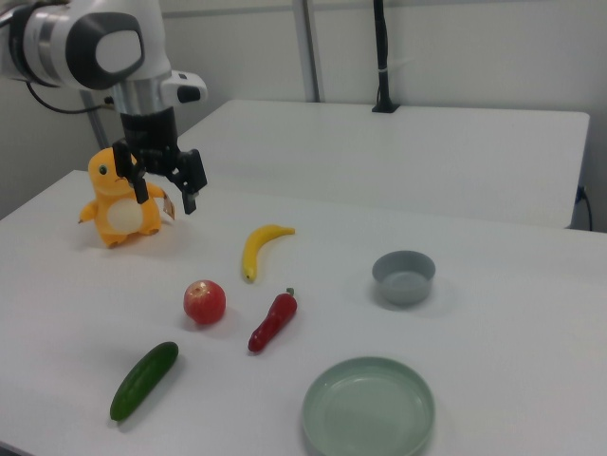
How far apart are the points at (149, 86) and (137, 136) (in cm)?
7.7
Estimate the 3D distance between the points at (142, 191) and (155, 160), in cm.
9.4
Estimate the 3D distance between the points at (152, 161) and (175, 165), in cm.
3.5
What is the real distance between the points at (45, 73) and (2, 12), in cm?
10.3
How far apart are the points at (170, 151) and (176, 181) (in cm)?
4.8
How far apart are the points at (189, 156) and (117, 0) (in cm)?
22.7
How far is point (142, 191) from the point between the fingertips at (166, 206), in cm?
4.7
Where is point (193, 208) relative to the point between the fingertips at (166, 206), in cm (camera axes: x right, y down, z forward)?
4.9, 0.4, -2.8
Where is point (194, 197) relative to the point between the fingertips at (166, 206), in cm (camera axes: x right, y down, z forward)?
5.2, -1.3, -3.3
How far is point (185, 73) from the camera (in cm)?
84.3
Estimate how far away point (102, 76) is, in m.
0.690
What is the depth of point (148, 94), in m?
0.781
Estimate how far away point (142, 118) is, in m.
0.813
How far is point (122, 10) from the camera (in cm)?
71.0
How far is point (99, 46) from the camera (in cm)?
67.2
